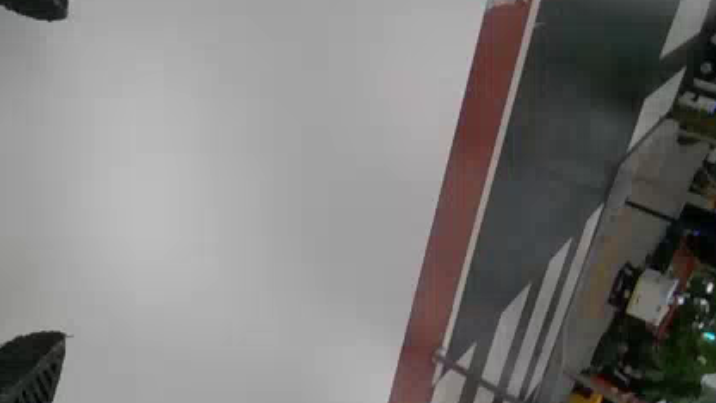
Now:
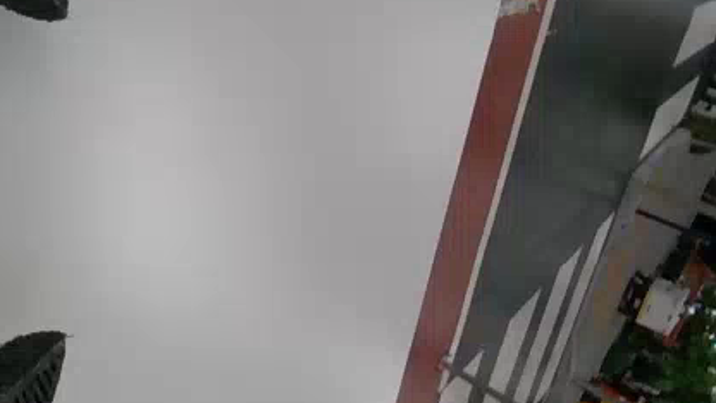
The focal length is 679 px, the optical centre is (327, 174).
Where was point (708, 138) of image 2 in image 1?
[695, 129]
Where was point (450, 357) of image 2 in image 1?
[443, 350]
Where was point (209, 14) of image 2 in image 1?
out of view
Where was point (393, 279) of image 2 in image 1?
[386, 266]
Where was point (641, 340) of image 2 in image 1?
[631, 330]
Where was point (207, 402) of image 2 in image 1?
[202, 389]
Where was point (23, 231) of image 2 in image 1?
[13, 212]
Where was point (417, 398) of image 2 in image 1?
[410, 392]
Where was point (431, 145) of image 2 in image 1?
[422, 130]
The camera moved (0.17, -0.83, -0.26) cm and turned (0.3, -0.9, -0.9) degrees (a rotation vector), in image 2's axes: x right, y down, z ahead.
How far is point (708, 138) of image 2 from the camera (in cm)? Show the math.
In image 1: (695, 129)
Lens distortion: small
With the camera's turn undone = (695, 129) rotated by (-0.3, 0.9, 0.9) degrees = (709, 138)
Disparity in x = 709 - 708 = 1 px, too small to triangulate
Estimated depth ≈ 788.2 cm
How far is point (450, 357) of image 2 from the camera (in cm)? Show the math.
In image 1: (443, 350)
Lens distortion: small
With the camera's turn undone = (443, 350) rotated by (-0.3, 0.9, 0.9) degrees = (451, 356)
Disparity in x = 451 - 450 = 1 px, too small to triangulate
Estimated depth ≈ 382.2 cm
